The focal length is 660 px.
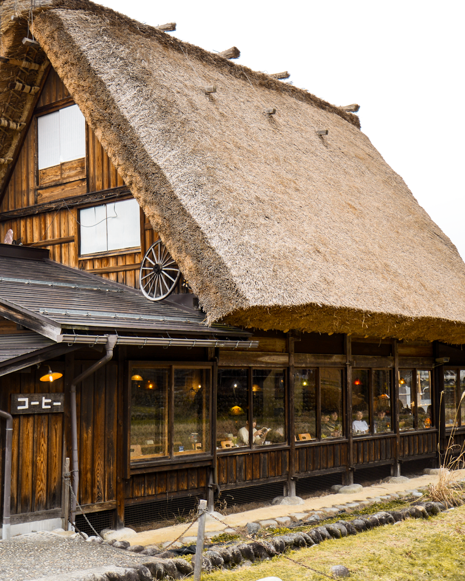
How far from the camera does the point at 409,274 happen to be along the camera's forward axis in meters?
12.4

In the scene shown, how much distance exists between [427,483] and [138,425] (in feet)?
21.6

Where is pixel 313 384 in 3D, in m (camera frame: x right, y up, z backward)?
(1.38, -1.60, -11.34)

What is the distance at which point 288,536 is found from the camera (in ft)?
23.9

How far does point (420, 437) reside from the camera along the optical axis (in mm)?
13931

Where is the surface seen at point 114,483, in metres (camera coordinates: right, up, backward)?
(-1.49, -2.46, -8.35)

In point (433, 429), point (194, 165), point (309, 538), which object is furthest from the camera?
point (433, 429)

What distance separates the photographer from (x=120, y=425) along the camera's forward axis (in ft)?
27.8

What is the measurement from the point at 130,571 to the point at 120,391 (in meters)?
3.07

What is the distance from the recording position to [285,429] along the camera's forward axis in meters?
10.8

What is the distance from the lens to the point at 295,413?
10928mm

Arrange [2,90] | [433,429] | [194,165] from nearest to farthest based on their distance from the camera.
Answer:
[194,165] < [2,90] < [433,429]

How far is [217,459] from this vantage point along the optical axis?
9557 millimetres

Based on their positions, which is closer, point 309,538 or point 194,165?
point 309,538

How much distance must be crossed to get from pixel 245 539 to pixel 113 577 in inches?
94.3

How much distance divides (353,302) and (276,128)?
4.82 metres

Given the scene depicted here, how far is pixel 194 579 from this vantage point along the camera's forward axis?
575 centimetres

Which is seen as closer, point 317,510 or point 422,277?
point 317,510

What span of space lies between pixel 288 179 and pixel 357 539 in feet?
20.9

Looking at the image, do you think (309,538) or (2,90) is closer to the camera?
(309,538)

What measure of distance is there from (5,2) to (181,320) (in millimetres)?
6524

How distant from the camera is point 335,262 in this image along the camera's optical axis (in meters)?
10.6

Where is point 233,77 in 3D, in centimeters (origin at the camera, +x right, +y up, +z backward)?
(3, 438, -1376)
